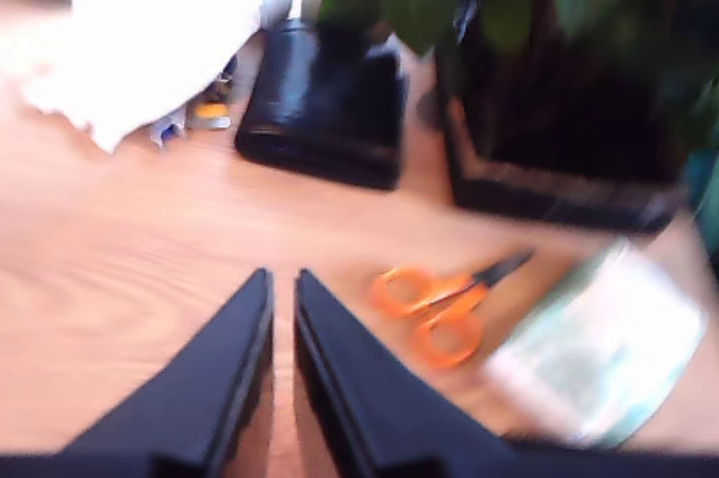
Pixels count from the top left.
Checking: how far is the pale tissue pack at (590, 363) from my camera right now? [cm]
About 35.6 centimeters.
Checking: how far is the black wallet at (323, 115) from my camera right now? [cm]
About 45.6 centimeters.
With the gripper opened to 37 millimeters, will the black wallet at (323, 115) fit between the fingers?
Nope.
